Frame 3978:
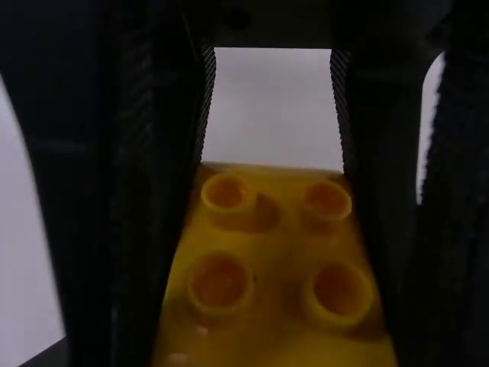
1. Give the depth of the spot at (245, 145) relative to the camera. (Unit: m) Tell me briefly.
Around 0.16 metres.
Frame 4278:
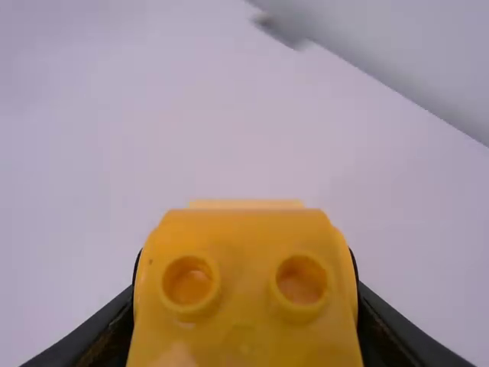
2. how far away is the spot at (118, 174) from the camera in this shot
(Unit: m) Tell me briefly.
0.25 metres or so.
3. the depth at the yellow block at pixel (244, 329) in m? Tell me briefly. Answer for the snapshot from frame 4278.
I'd estimate 0.06 metres.
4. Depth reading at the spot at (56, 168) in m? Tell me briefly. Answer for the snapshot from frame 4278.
Roughly 0.25 metres.
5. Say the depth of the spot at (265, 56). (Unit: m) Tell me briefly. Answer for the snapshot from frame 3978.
Maybe 0.23 metres.
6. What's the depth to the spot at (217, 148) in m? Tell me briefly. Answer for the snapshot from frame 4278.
The camera is 0.27 metres from the spot at (217, 148).
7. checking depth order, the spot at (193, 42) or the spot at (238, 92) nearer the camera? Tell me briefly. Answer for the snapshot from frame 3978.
The nearer one is the spot at (193, 42).
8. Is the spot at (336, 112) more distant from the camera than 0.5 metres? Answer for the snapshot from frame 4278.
no
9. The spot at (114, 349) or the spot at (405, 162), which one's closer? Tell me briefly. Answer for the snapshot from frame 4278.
Should be the spot at (114, 349).
